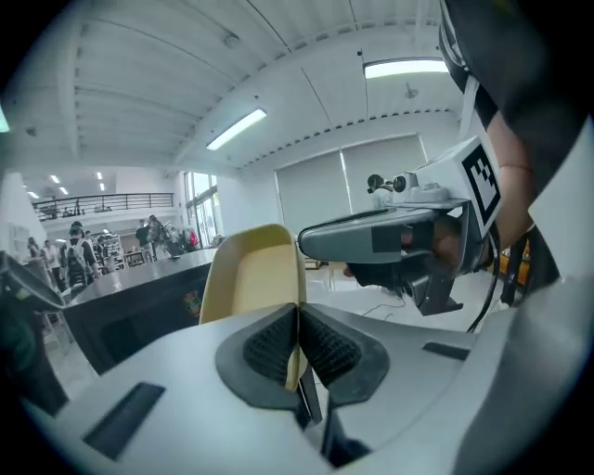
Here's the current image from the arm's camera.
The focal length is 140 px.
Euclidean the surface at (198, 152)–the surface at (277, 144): 1.9 m
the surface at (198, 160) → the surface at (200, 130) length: 1.2 m
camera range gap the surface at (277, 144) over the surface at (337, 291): 1.2 m
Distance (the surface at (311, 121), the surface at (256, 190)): 2.3 m
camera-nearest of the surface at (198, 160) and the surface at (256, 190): The surface at (198, 160)
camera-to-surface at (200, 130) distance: 1.8 m
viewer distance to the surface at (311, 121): 2.4 m
